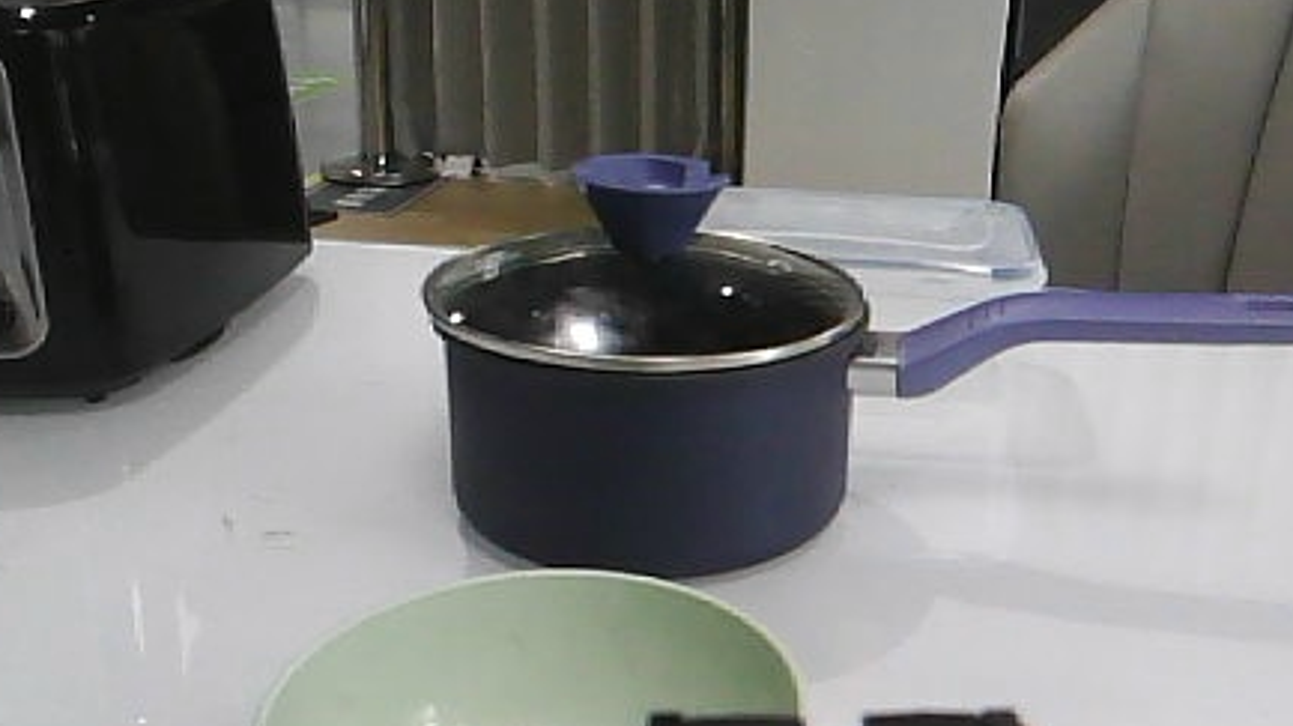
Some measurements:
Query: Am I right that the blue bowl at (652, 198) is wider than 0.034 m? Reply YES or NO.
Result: YES
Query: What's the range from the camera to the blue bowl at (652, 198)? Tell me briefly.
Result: The blue bowl at (652, 198) lies at roughly 0.553 m from the camera.
